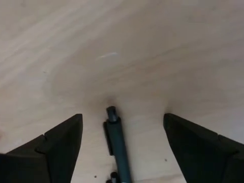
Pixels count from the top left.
* **vertical error from the gripper's centerline to the black pen @ <116, 139>, wrist view:** Down by 1.4 cm.
* **the black pen @ <116, 139> distance to camera:** 11.2 cm.
* **left/right shift for the black pen @ <116, 139>:** Left by 0.4 cm.
